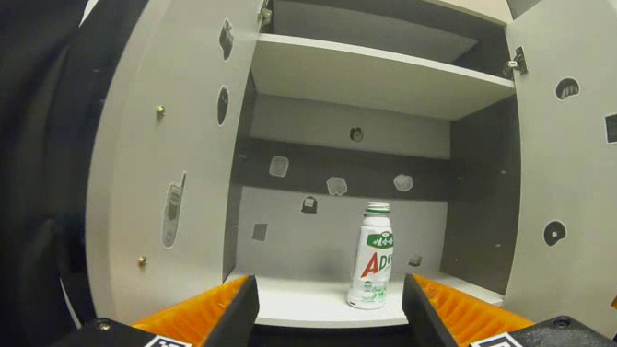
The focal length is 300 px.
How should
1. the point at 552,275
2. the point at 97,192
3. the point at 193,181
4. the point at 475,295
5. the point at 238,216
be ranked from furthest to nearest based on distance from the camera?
the point at 238,216
the point at 475,295
the point at 552,275
the point at 193,181
the point at 97,192

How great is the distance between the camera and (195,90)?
19.8 centimetres

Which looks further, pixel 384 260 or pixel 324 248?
pixel 324 248

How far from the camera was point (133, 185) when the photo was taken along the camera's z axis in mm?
129

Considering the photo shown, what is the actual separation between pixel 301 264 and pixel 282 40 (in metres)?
0.530

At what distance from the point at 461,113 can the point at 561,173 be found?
1.115 feet

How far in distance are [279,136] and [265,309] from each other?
0.422 metres

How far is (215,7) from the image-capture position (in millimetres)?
188

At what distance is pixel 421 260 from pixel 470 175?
271 mm

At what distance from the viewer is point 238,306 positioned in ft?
0.430

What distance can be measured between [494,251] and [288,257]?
43.9cm

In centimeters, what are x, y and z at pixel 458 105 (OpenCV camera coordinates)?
(32.7, -16.3, 56.8)

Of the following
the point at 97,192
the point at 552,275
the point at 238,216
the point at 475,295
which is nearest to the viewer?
the point at 97,192

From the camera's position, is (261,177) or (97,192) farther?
(261,177)

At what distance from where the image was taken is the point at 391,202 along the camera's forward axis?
67.4 cm

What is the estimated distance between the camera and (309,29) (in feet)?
2.036

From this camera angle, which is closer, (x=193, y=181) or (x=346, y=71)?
(x=193, y=181)

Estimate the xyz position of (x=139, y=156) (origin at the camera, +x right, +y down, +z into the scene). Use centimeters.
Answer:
(-8.6, -0.7, 13.3)

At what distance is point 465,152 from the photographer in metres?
0.621

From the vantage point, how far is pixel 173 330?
9.7cm

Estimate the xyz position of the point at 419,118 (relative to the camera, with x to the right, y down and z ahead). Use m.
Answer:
(0.279, -0.154, 0.690)

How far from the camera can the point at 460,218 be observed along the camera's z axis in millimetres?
611

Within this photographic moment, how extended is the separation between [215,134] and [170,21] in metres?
0.153
